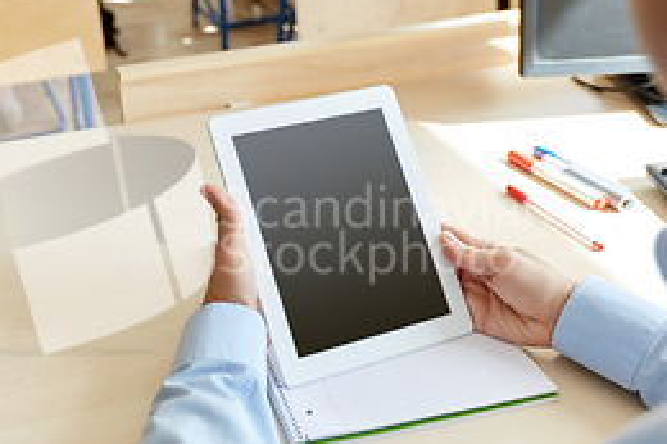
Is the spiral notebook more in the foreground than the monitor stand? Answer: yep
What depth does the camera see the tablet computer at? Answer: 0.865 m
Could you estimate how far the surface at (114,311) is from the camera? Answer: 0.914 m
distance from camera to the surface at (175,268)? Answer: 0.962 m
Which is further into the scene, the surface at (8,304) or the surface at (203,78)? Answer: the surface at (203,78)
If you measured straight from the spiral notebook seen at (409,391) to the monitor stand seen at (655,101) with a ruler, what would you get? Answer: 0.628 m
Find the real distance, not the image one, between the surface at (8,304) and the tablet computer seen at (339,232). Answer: 0.322 m
